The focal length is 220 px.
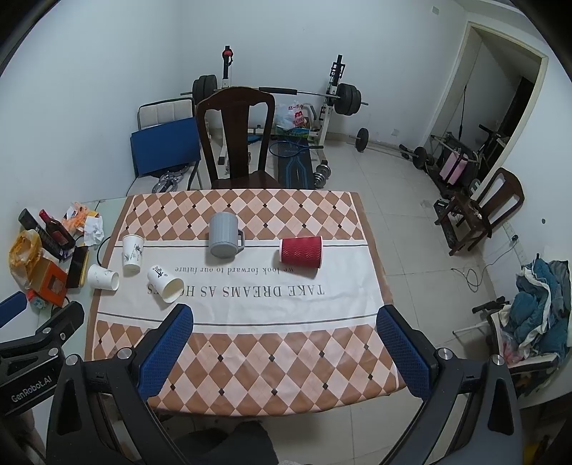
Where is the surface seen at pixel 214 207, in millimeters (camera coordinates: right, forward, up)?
(-230, 696, 116)

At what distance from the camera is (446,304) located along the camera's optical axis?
4.453 ft

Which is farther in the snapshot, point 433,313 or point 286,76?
point 286,76

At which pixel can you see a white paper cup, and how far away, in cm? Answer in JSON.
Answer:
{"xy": [132, 252], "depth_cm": 51.0}

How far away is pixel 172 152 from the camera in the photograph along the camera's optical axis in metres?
1.19

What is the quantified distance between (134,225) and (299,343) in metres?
0.63

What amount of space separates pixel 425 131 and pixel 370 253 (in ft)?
9.18

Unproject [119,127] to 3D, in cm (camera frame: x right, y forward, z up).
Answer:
(-95.1, 87.1, 66.7)

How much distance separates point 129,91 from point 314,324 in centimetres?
156.1

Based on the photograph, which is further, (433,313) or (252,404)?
(433,313)

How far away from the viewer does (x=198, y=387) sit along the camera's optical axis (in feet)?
1.31

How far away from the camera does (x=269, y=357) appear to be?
1.524ft

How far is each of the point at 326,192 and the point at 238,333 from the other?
569 mm

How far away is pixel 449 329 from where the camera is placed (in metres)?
1.24

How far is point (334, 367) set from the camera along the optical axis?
1.515ft

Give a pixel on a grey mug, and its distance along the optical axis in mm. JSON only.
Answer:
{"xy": [225, 238], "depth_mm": 548}

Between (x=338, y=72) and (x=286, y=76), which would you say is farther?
(x=286, y=76)

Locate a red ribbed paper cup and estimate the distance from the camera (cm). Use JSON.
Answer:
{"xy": [300, 252], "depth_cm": 55.9}

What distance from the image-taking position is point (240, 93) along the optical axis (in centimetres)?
92.3

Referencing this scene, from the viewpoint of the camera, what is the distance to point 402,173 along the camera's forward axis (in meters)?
2.27
